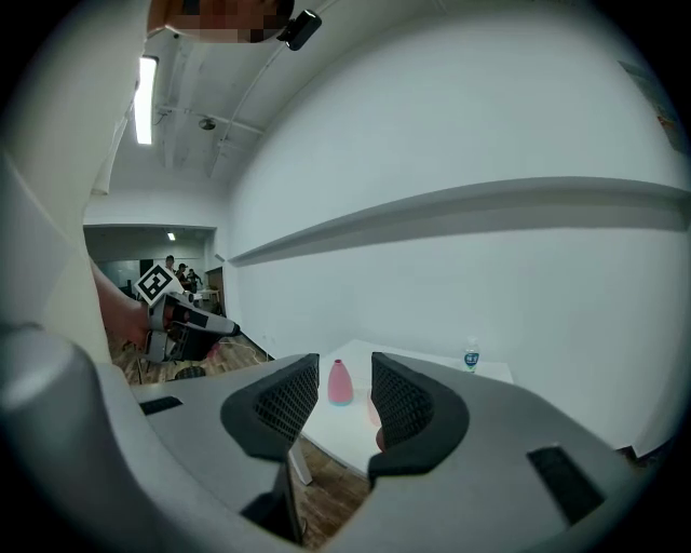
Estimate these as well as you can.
Estimate how far from the lens pixel (x=254, y=132) is. No need to be exact. ~1.68 m
what depth is pixel (x=483, y=259) at
No need to be exact. ~0.57 m
From where this photo was taken, how far away is pixel (x=408, y=151)? No need to be exact. ~0.60 m
distance from camera to pixel (x=469, y=260)? No need to be exact. ~0.60 m
From where this photo was taken, how far away is pixel (x=441, y=319)? No need to be exact. ~0.69 m
From this vantage point, how far off is pixel (x=492, y=311)? No need to be exact. ~0.54 m
Depth reading at pixel (x=194, y=321)? No need to be exact. ~0.19 m
Between pixel (x=441, y=319) and pixel (x=483, y=259), what's the distance? No need to be exact. ~0.32 m
